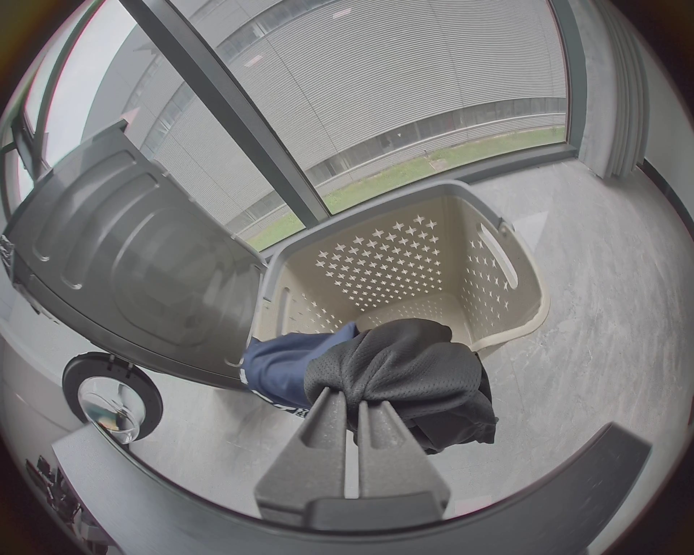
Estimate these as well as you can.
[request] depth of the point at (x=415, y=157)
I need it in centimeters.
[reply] 70.6cm
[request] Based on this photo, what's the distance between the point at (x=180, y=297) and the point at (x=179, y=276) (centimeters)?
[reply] 4.6cm
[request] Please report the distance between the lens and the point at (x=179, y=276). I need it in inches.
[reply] 12.4in
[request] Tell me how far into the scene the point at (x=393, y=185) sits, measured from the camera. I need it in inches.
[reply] 31.7in
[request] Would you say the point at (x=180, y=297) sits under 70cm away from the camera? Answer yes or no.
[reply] yes
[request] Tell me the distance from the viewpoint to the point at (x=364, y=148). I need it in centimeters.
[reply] 67.7cm
